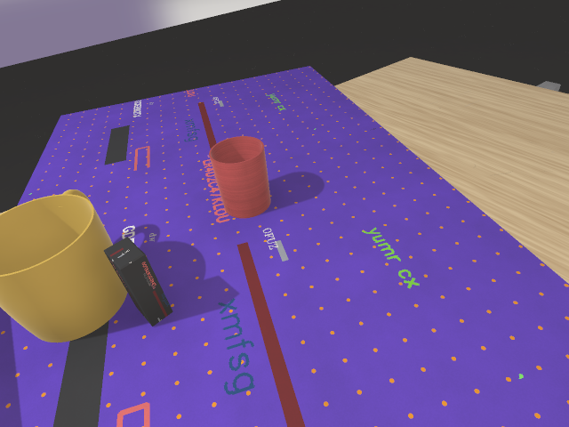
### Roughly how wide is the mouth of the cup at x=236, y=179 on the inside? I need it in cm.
4

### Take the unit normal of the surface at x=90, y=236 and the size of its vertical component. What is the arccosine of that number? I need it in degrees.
90

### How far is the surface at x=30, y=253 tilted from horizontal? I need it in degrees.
87

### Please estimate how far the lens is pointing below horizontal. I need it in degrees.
39

